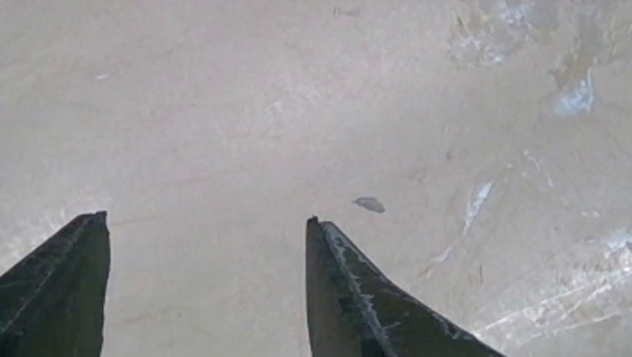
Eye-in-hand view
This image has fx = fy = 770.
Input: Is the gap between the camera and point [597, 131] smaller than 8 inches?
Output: no
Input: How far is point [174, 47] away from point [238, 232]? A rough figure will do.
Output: approx. 4 inches
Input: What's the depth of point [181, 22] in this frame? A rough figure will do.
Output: approx. 14 inches
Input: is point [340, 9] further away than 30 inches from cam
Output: no
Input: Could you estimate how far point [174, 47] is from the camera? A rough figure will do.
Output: approx. 14 inches
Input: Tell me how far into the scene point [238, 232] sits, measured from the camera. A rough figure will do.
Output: approx. 14 inches
